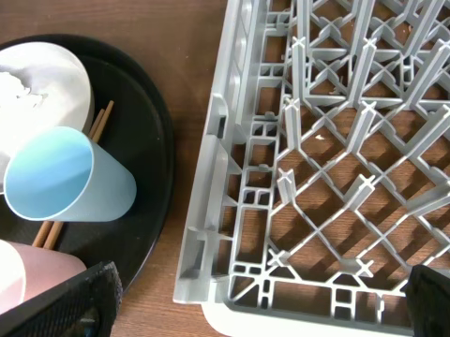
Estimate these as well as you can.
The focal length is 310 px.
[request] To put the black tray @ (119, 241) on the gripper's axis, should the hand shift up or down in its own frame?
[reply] Down
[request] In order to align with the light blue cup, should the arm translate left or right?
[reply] Left
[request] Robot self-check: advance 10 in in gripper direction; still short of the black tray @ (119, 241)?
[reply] No
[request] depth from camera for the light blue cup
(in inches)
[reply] 11.2 in
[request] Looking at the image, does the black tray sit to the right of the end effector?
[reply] No
